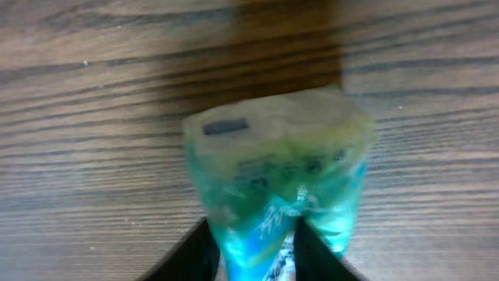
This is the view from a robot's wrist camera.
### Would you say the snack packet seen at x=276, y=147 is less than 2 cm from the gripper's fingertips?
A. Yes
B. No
B.

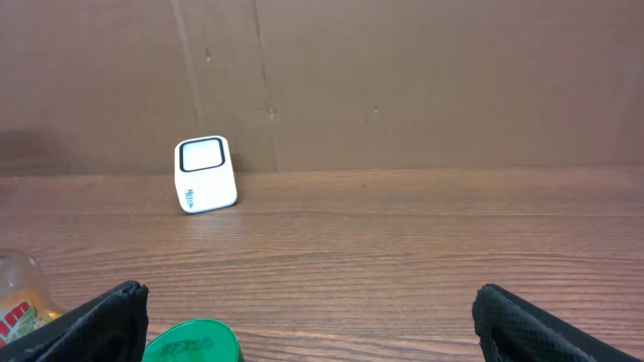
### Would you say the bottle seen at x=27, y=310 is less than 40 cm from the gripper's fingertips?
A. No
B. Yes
B.

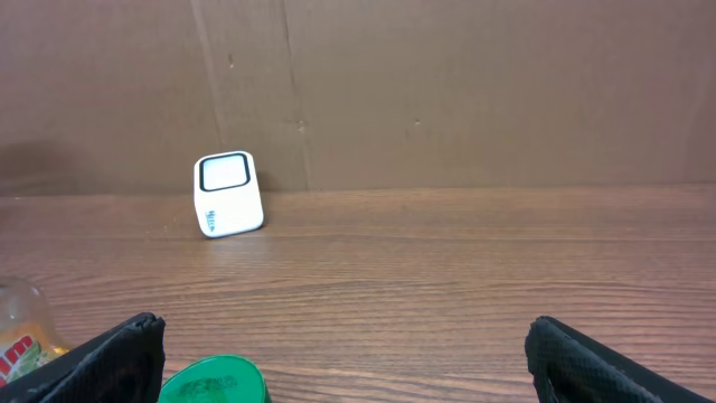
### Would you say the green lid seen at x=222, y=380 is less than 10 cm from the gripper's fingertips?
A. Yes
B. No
B.

